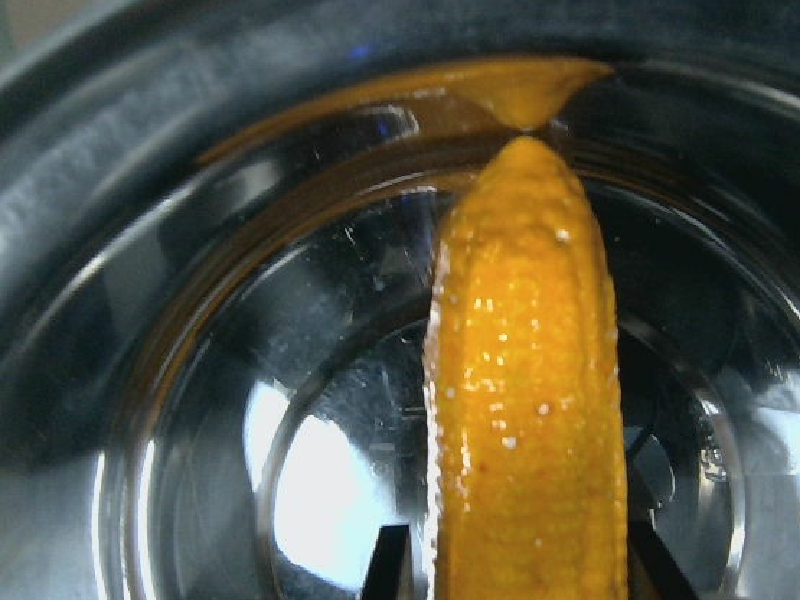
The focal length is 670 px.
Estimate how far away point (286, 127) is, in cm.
12.8
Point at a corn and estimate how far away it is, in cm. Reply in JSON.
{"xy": [526, 456], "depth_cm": 13.5}
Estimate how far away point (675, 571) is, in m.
0.13
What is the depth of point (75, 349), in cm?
13.6
